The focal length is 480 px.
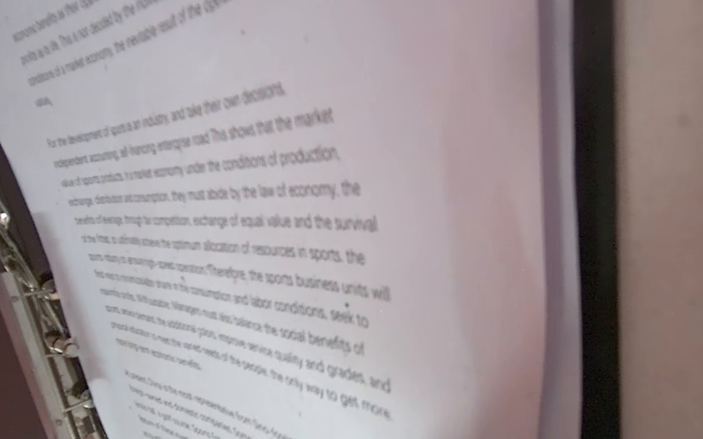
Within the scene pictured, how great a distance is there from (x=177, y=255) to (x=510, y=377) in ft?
0.33

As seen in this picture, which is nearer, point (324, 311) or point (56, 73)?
point (324, 311)

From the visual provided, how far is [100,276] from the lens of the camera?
0.19m

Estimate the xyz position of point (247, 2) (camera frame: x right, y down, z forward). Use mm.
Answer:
(-19, -39, 103)

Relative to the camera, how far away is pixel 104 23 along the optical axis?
142 millimetres

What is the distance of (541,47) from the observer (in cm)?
6.8

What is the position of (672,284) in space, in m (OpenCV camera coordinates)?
(0.049, 0.009, 0.066)

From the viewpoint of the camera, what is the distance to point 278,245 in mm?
114

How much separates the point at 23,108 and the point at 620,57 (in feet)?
0.66

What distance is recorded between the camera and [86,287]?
0.647ft

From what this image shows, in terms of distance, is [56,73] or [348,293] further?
[56,73]

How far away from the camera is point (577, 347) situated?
0.249 ft

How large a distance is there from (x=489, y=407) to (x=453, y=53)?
6.0 cm

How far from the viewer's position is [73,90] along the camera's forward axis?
16.5cm

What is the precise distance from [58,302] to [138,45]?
5.22 inches

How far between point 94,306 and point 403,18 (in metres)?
0.17

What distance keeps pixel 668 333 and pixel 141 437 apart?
0.20 m

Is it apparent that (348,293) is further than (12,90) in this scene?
No

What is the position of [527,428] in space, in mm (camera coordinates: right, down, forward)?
(33, 37, 83)

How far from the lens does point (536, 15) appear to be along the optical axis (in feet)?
0.22

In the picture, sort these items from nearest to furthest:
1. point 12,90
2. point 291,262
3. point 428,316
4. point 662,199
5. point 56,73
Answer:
point 662,199, point 428,316, point 291,262, point 56,73, point 12,90

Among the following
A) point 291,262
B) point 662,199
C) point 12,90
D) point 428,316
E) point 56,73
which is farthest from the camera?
point 12,90

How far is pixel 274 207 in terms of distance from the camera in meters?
0.11
